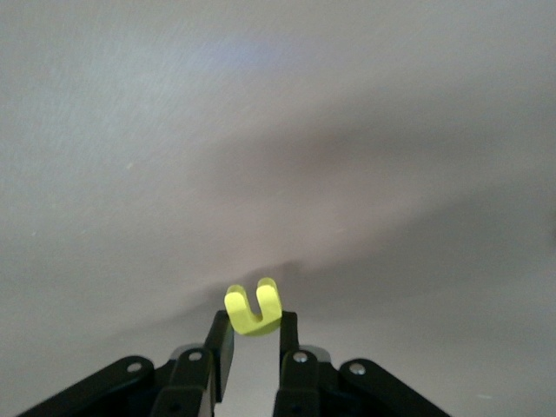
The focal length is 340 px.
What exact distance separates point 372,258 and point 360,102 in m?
0.08

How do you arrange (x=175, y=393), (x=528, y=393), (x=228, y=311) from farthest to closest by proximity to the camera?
(x=528, y=393), (x=228, y=311), (x=175, y=393)

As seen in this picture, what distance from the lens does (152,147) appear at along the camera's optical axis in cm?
15.7

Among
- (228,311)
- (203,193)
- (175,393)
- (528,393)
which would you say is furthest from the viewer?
(528,393)

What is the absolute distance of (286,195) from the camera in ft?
0.54

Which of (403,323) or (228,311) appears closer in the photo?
(228,311)

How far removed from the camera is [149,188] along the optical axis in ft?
0.53

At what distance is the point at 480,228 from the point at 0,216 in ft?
0.79

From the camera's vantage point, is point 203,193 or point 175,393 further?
point 203,193

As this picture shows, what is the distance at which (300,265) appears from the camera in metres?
0.17

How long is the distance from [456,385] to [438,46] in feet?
0.60

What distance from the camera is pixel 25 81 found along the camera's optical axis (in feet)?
0.49

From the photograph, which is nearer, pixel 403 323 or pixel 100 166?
pixel 100 166

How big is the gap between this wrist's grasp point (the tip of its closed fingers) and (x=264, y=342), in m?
0.03

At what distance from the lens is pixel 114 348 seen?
187mm

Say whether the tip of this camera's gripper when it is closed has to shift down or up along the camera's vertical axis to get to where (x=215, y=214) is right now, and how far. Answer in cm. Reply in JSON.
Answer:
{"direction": "up", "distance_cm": 5.8}

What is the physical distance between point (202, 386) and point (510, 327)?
172 millimetres

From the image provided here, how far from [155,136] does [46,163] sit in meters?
0.06

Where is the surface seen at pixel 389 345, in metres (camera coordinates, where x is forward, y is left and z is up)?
(0.186, -0.061, -0.075)

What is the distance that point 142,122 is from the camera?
155mm

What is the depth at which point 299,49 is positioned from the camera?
0.15 meters

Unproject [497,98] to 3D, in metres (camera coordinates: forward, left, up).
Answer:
(0.151, -0.099, 0.051)

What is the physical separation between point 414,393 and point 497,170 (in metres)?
0.12

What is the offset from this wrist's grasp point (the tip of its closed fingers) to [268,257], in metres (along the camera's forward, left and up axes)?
(0.008, -0.005, 0.035)

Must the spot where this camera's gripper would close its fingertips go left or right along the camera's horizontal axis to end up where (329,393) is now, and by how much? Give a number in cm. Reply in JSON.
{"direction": "right", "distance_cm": 2.7}

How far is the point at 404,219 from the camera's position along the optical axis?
0.546 feet

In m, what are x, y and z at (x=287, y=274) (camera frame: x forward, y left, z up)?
(0.174, -0.004, -0.033)
